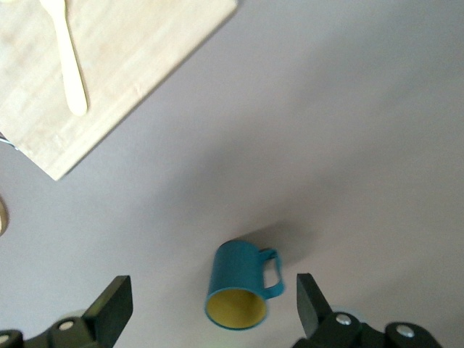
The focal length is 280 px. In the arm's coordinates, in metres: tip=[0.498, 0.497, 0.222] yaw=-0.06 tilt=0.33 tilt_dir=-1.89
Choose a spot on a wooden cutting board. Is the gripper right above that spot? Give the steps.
Wooden cutting board: pixel (109, 72)
Going straight down, the gripper lands at: (238, 147)
Error right in the image ~ -0.150 m
Error up in the image ~ 0.095 m
Image right, in the arm's axes = (cos(yaw), sin(yaw)) = (cos(-0.06), sin(-0.06)) = (0.998, -0.060)
Image up, in the arm's axes = (-sin(yaw), cos(yaw)) = (0.060, 0.998)
Move = error right * image right + error up * image up = -0.150 * (0.998, -0.060) + 0.095 * (0.060, 0.998) = (-0.144, 0.104) m
Target = tip + move = (0.498, 0.497) + (-0.144, 0.104) = (0.354, 0.601) m
Length of the move = sqrt((-0.144)**2 + 0.104**2) = 0.178 m
Lined up (within 0.02 m)? 0.178 >= 0.02, so no
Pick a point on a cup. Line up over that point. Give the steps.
Cup: pixel (239, 286)
Going straight down, the gripper lands at: (238, 147)
Error right in the image ~ 0.007 m
Error up in the image ~ -0.138 m
Image right, in the arm's axes = (cos(yaw), sin(yaw)) = (cos(-0.06), sin(-0.06)) = (0.998, -0.060)
Image up, in the arm's axes = (-sin(yaw), cos(yaw)) = (0.060, 0.998)
Move = error right * image right + error up * image up = 0.007 * (0.998, -0.060) + (-0.138) * (0.060, 0.998) = (-0.001, -0.138) m
Target = tip + move = (0.498, 0.497) + (-0.001, -0.138) = (0.497, 0.359) m
Length of the move = sqrt((-0.001)**2 + (-0.138)**2) = 0.138 m
Lined up already (within 0.02 m)? 0.138 >= 0.02, so no
